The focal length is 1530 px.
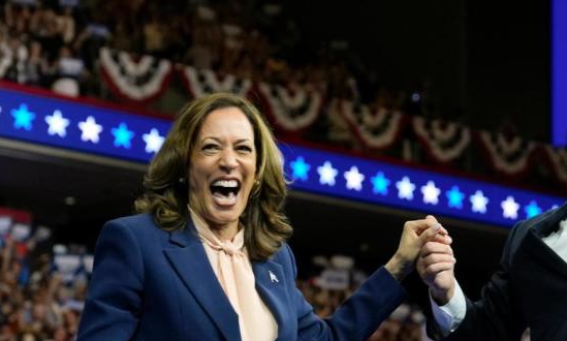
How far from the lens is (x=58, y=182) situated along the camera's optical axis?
15146 mm

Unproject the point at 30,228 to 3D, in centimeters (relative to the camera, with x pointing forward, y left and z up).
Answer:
(1432, 235, -54)

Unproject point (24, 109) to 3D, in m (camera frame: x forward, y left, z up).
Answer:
(13.27, 2.23, 0.53)

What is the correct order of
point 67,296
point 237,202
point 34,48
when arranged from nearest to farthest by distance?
1. point 237,202
2. point 67,296
3. point 34,48

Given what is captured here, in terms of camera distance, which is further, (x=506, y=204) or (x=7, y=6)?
(x=506, y=204)

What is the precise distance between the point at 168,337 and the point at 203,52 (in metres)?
12.9

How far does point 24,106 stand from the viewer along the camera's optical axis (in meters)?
13.3

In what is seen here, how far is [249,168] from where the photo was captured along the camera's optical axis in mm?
2748

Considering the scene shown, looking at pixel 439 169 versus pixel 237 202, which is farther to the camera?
pixel 439 169

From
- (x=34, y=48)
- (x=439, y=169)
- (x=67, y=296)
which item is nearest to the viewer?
(x=67, y=296)

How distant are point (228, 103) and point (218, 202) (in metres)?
0.19

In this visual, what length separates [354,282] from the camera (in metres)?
14.9

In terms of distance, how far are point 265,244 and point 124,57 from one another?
1137 centimetres

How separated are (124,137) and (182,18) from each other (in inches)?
91.5

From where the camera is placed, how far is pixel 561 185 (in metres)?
17.4

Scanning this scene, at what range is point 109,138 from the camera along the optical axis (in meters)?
13.8

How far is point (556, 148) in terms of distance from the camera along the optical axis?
17.5 meters

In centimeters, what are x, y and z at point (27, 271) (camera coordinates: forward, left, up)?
(1328, 221, -87)

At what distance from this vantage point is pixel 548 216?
2.91m

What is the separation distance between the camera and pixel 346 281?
1295 centimetres

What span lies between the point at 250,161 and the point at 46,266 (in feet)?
30.6

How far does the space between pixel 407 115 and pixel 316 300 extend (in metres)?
4.13
